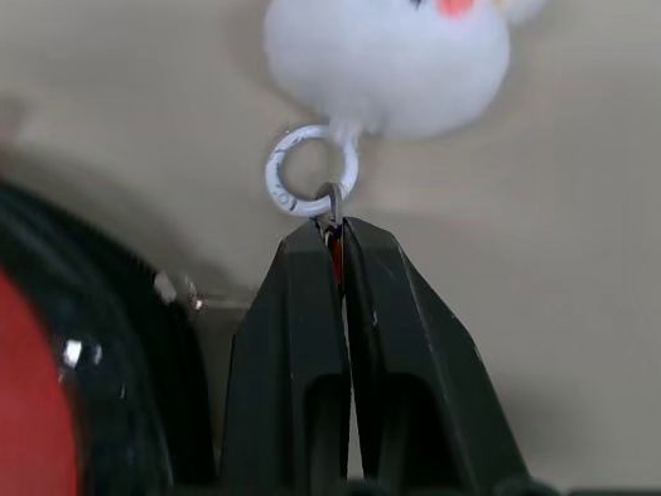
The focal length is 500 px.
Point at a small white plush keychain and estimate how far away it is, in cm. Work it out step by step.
Position in the image: (385, 29)
Edges: (266, 53), (508, 53)
Size in pixels = 508 - 266 = 242 px
Real size ≈ 5.4 cm
Depth = focal length * real size / size in pixels = 500 * 5.4 / 242 = 11.2 cm
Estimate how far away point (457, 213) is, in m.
0.116
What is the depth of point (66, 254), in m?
0.101
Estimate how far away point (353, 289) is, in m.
0.076
